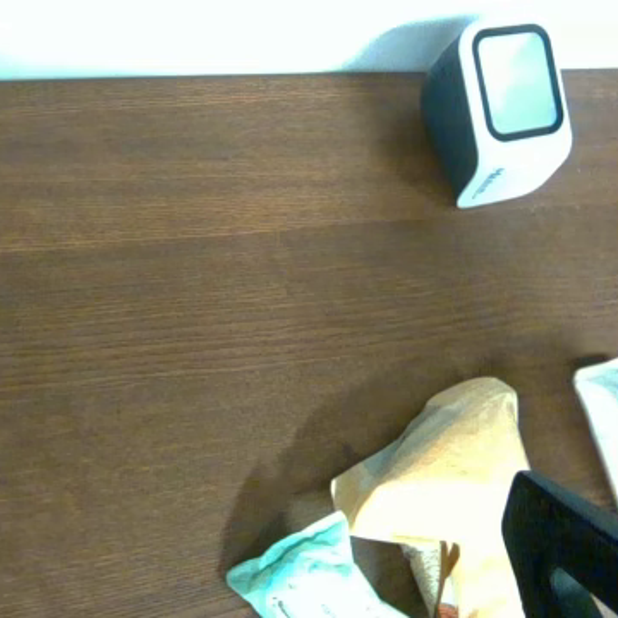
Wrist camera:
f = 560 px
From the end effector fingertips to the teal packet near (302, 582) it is 26.0 cm.
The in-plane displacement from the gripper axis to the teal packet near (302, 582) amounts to 4.1 cm right and 21.0 cm down.
